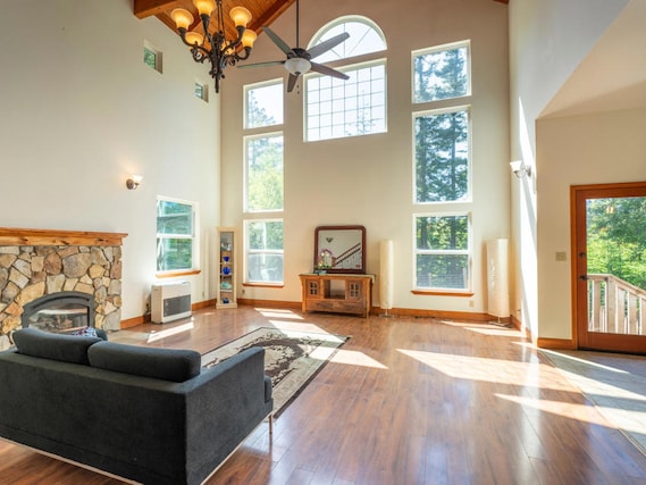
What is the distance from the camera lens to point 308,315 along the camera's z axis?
627 centimetres

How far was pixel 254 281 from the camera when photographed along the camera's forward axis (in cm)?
735

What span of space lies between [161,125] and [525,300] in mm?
6600

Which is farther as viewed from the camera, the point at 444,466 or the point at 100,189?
the point at 100,189

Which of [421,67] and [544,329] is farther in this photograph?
[421,67]

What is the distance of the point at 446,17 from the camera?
609cm

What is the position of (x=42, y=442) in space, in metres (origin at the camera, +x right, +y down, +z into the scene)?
(-1.56, 1.11, 1.78)

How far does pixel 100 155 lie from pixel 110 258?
1534mm

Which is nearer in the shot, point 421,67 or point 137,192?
point 137,192

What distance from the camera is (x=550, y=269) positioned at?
4.35 m

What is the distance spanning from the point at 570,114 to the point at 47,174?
6581 millimetres

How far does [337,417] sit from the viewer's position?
2.55m

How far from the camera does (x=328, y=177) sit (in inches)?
266

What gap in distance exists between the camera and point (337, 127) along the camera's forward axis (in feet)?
22.3

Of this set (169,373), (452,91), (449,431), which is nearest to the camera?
(169,373)

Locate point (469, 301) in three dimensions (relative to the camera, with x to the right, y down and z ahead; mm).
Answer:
(2579, 1045, 5962)

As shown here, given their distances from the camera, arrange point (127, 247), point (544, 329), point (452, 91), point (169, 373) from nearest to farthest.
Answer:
point (169, 373)
point (544, 329)
point (127, 247)
point (452, 91)

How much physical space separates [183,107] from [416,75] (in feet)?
14.8

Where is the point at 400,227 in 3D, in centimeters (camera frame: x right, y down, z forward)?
(145, -28, 632)

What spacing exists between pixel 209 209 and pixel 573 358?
6561mm

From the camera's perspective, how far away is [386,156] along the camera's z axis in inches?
253

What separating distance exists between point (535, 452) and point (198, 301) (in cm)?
604

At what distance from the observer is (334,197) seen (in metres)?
6.74
